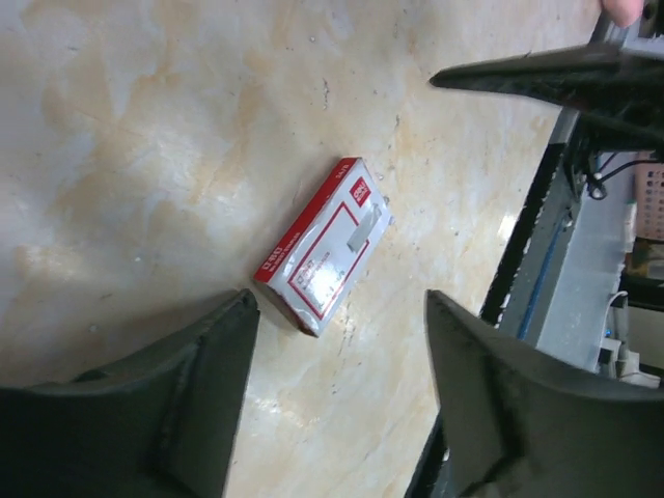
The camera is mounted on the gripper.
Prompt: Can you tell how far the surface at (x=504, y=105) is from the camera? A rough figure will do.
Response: 31 cm

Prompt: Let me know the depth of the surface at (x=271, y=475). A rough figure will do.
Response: 18 cm

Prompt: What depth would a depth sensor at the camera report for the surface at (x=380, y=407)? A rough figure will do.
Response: 23 cm

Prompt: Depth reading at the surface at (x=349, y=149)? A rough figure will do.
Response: 18 cm

